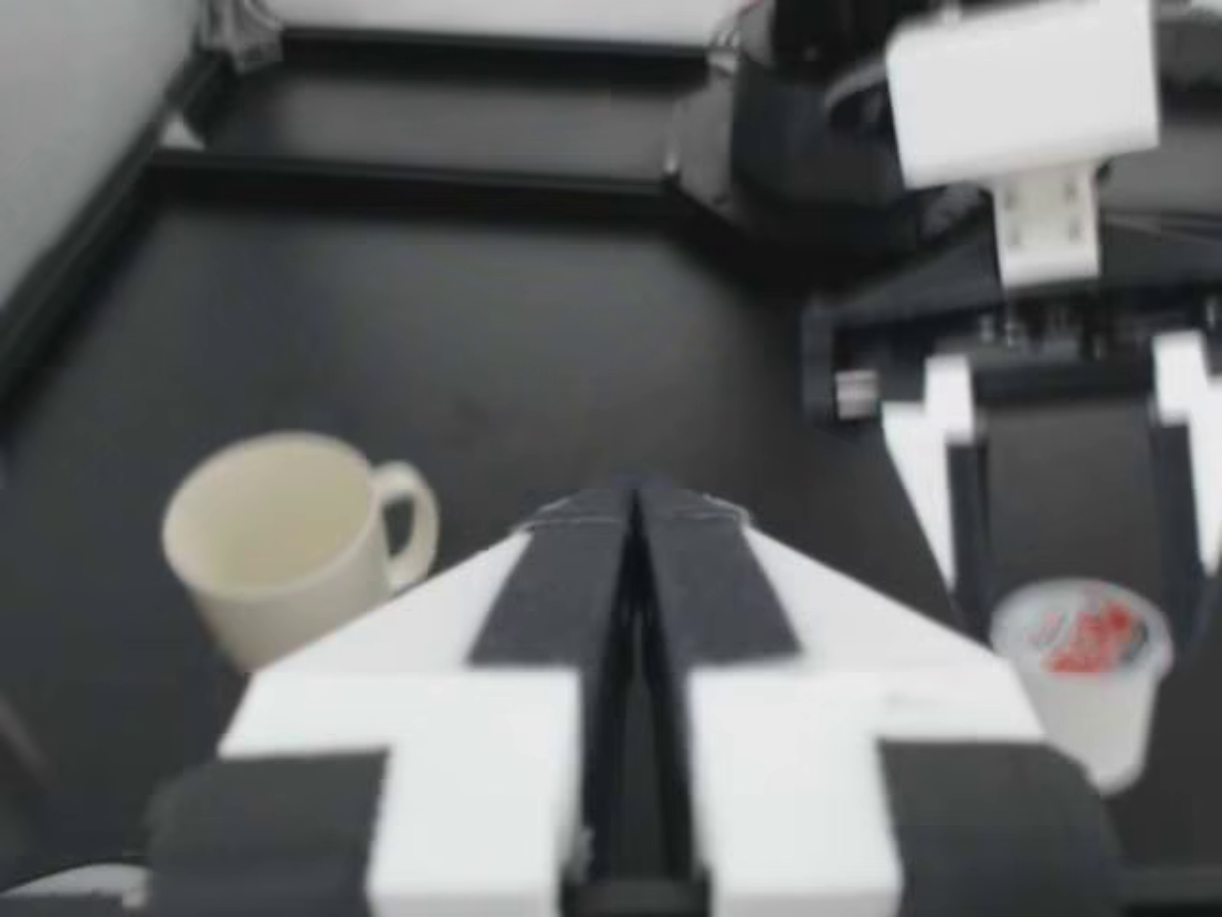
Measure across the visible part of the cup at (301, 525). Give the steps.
Actual size: about 9.3 cm
Opposite edges: (187, 588), (410, 467)
Size in pixels = sqrt((410 - 187)^2 + (588 - 467)^2) = 254 px
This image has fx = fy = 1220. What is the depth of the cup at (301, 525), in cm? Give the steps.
Distance = focal length * actual size / size in pixels = 1220 * 9.3 / 254 = 44.7 cm
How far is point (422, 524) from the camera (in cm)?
48.3
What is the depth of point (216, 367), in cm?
60.3
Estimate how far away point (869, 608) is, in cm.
7.9
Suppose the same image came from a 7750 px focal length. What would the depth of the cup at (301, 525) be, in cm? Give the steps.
Distance = focal length * actual size / size in pixels = 7750 * 9.3 / 254 = 283.8 cm
